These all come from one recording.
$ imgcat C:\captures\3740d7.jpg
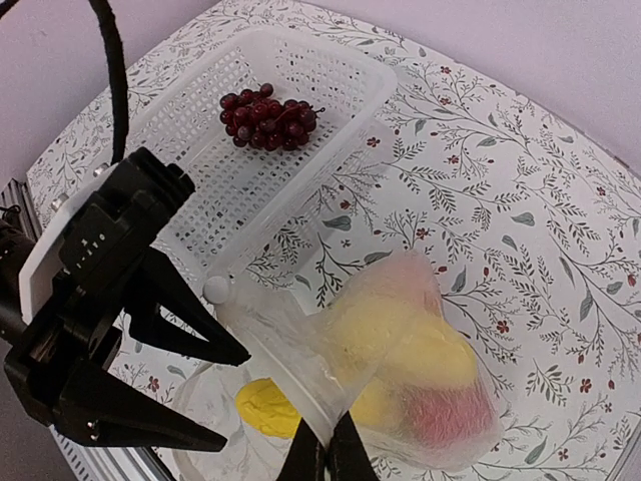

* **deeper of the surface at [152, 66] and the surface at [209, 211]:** The surface at [152, 66].
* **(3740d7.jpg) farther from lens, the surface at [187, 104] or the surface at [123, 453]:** The surface at [187, 104].
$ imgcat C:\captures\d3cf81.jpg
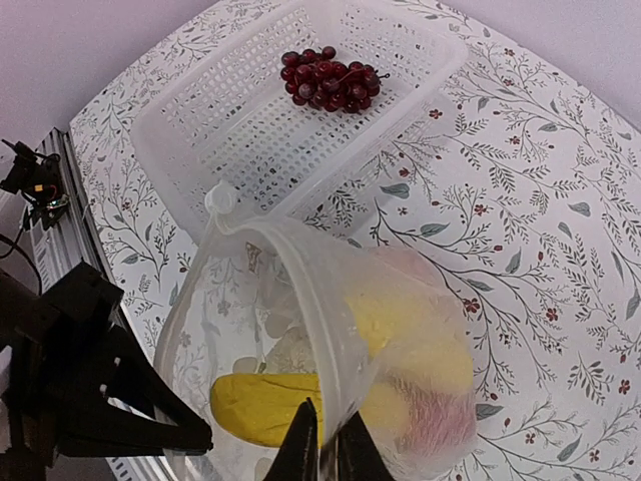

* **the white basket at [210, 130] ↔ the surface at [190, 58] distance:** 25.3cm.
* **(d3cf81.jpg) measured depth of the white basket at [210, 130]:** 44.6cm.
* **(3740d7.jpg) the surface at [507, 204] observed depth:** 37.0cm.
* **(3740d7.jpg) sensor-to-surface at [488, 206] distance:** 37.3cm.
